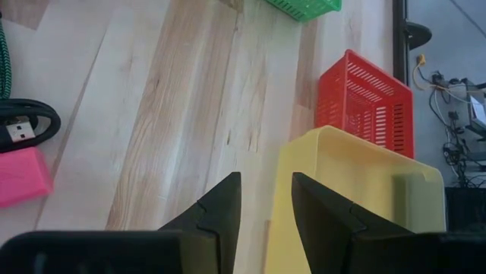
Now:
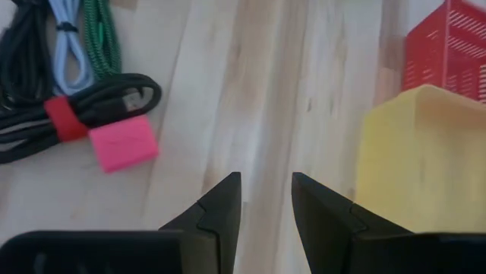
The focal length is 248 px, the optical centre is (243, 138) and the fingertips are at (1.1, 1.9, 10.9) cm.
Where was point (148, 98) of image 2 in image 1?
[43, 128]
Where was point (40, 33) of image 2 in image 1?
out of view
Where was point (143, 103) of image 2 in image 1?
[35, 134]
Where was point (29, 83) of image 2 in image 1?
out of view
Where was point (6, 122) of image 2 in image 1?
out of view
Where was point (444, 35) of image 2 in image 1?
[344, 83]
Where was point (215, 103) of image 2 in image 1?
[127, 135]
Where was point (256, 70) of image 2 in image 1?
[175, 102]
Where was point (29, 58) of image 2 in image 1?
out of view
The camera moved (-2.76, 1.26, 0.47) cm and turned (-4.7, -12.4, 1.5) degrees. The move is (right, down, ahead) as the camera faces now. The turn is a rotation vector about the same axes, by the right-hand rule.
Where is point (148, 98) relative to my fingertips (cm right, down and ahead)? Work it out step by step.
In image 1: (43, 128)
Lens distortion: small
Without the rotation = (43, 128) rotated by (4.7, 12.4, -1.5) degrees = (118, 114)
Shift in x = 118 − 148 = -30 px
Pixels from centre = 118 − 243 = -125 px
Depth = (focal length × move right − pixels from centre × move ahead) ÷ shift = (248 × (-2.76) − (-125) × 0.47) ÷ (-30) = (-684.48 − (-58.75)) ÷ (-30) = -625.73 ÷ (-30) = 20.9 cm
Right of the camera = (x − centre x) × depth ÷ focal length = (148 − 243) × 20.9 ÷ 248 = -8.0 cm
Down from the camera = (y − centre y) × depth ÷ focal length = (98 − 138) × 20.9 ÷ 248 = -3.4 cm
From the fingertips = (right, down, depth) − fingertips = (-8.0, -3.4, 20.9) − (1.1, 1.9, 10.9) = (-9.1, -5.3, 10.0) cm
Would closing now pinch that exact spot? no
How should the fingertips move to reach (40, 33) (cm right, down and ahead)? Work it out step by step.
In image 1: out of view, so can't triangulate
Depth by eye ≈ 17.8 cm
Right of the camera ≈ -14.8 cm
Down from the camera ≈ -7.7 cm
From the fingertips = (right, down, depth) − fingertips = (-14.8, -7.7, 17.8) − (1.1, 1.9, 10.9) = (-15.9, -9.6, 6.9) cm
Would closing now pinch that exact spot? no
